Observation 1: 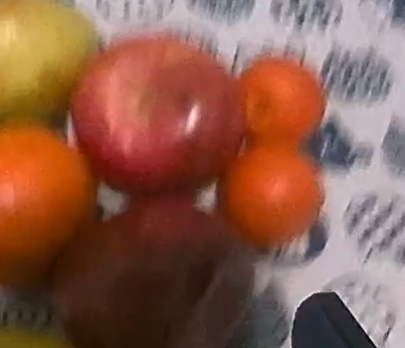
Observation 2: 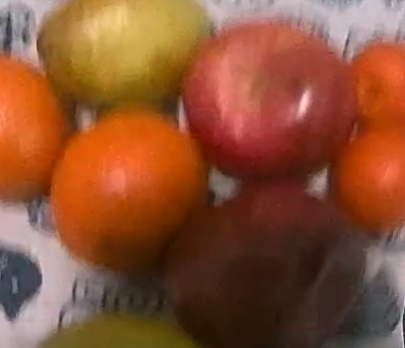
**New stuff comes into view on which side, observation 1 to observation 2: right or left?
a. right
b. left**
b

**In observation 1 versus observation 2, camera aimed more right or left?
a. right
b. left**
a

